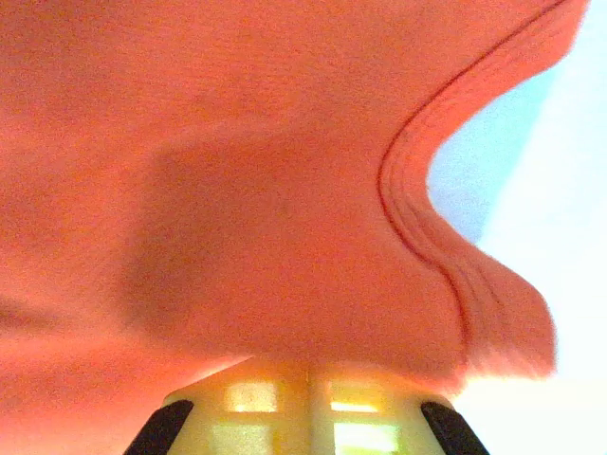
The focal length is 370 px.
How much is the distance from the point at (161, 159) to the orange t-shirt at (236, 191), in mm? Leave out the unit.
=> 19
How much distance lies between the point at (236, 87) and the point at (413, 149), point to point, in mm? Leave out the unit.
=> 46
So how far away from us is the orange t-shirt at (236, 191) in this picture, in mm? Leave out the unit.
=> 92
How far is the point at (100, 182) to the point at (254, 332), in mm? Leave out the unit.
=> 55
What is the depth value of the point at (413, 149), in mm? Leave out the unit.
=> 94
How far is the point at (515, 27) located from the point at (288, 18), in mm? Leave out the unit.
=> 53
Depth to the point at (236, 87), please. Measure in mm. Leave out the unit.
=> 81
